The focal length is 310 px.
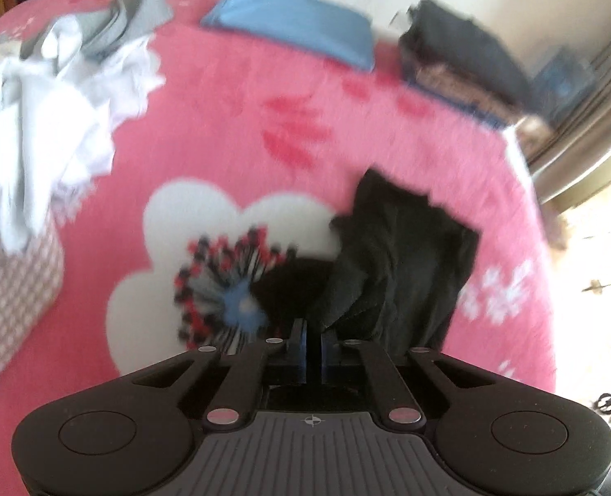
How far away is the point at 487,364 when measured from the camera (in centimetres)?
28.5

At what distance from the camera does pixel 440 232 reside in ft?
0.988

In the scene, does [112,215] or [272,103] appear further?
[272,103]

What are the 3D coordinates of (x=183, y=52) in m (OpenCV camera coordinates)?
(-0.178, -0.282, 0.349)

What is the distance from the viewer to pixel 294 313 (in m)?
0.243

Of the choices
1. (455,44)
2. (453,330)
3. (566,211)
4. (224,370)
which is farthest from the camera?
(566,211)

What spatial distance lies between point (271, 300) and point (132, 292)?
0.397 feet

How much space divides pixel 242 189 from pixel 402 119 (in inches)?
10.66

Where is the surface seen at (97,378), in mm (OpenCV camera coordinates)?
(-172, 106, 190)

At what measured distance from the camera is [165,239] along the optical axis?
25.1 cm

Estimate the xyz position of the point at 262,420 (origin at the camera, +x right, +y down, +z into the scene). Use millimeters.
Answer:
(-10, 38, 60)

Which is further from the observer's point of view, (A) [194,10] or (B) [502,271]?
(A) [194,10]

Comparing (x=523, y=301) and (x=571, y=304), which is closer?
(x=523, y=301)

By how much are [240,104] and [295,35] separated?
0.196 metres

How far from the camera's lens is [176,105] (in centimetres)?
31.0

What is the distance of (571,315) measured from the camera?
109.3 centimetres

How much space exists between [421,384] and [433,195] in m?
0.327

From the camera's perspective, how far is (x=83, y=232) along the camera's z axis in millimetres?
229

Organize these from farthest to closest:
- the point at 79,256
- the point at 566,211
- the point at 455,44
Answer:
the point at 566,211
the point at 455,44
the point at 79,256

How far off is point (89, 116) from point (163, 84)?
14.4 cm

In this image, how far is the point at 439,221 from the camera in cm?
30.7

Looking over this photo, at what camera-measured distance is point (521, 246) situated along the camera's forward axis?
0.374 m

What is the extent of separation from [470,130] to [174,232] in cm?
49.2
